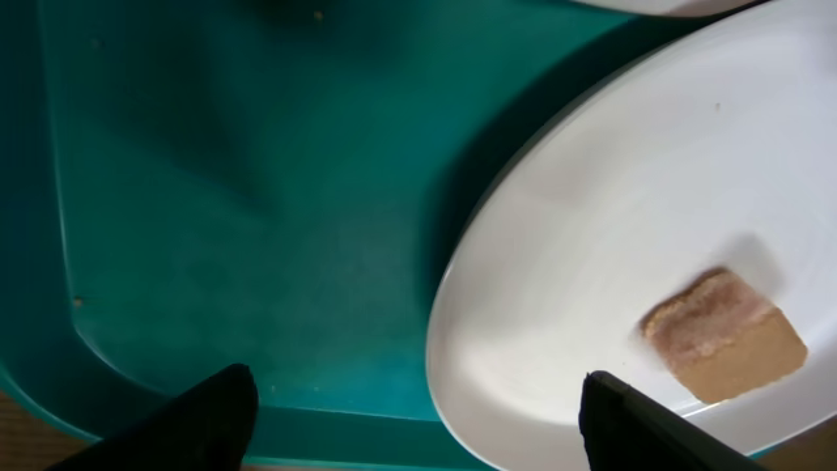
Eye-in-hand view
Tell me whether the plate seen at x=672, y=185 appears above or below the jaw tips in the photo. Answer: above
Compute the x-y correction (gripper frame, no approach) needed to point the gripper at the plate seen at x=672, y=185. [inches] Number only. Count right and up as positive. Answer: +2.9, +1.2
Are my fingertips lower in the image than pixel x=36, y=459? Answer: no
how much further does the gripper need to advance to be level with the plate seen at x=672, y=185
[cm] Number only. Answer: 4.7
